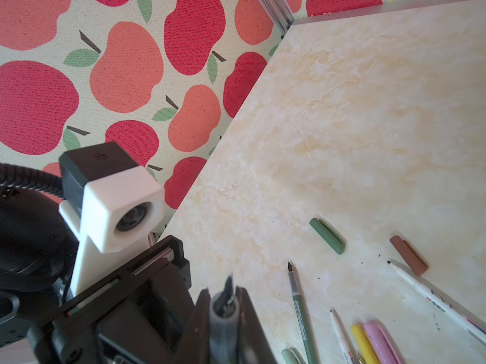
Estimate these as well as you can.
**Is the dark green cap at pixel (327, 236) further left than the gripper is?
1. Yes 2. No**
2.

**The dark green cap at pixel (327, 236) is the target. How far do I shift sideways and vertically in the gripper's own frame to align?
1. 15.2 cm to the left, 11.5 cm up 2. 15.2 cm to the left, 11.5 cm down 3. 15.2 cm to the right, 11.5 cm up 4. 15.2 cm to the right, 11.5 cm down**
4.

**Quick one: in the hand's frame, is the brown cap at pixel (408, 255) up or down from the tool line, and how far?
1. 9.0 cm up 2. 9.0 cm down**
2.

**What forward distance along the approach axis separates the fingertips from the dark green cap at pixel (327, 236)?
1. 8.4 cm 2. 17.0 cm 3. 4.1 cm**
2.

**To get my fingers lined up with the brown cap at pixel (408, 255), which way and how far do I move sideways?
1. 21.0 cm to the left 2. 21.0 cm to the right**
2.

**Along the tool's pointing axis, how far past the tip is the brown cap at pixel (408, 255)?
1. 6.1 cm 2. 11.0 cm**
2.

